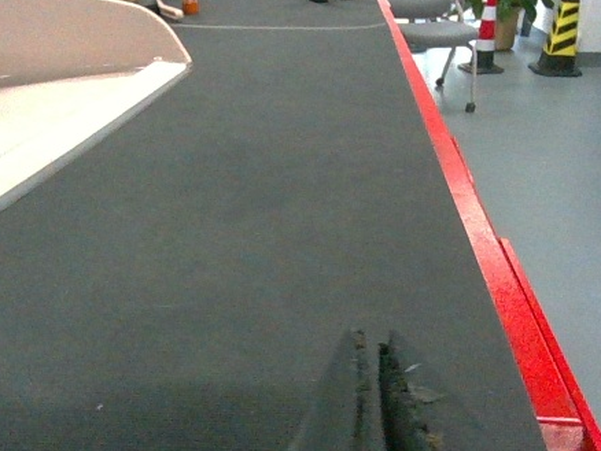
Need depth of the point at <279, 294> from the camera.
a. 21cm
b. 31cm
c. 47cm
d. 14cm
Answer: c
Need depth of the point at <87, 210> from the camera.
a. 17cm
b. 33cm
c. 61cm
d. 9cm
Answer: c
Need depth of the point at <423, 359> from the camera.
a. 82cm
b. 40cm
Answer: b
